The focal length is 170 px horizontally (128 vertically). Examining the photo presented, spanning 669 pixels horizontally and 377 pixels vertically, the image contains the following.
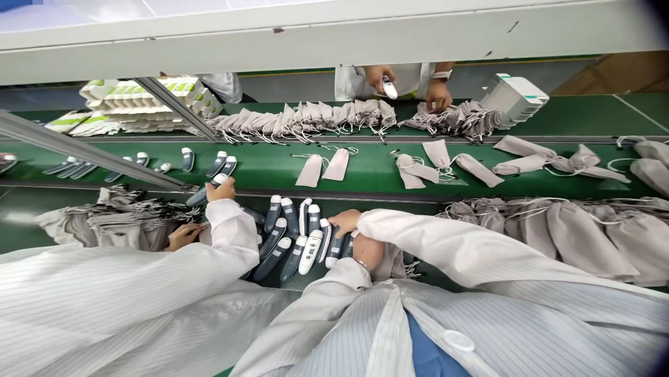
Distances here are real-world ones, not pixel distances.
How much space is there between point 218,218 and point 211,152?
569mm

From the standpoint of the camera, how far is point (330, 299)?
290 millimetres

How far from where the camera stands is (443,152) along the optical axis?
2.026ft

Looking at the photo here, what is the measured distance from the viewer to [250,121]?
779mm

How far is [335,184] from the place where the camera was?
60.1 centimetres

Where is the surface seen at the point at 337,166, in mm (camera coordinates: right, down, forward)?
(26, -113, 615)

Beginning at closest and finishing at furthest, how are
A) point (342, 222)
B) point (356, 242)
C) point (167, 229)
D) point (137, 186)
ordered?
point (356, 242), point (342, 222), point (167, 229), point (137, 186)

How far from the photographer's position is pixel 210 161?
74.2 cm

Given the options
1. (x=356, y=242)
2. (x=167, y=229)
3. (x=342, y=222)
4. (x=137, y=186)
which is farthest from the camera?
(x=137, y=186)

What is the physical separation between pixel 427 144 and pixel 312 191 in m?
0.523

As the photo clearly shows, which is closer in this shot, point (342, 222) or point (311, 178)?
point (342, 222)

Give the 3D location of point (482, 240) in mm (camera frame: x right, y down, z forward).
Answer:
(209, 93, 226)

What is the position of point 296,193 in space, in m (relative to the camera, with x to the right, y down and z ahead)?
(-0.120, 0.015, 0.578)

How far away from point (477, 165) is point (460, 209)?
268 millimetres

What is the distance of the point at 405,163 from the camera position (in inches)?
21.16

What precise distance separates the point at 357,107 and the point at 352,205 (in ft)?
1.961

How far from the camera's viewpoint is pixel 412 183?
56.7cm

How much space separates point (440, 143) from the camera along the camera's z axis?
0.646 metres

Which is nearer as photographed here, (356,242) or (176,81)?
(356,242)

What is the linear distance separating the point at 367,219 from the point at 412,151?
1.651 feet

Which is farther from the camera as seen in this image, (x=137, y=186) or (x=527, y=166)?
(x=137, y=186)

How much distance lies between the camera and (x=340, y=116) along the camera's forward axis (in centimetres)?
75.0

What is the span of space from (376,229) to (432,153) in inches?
19.70
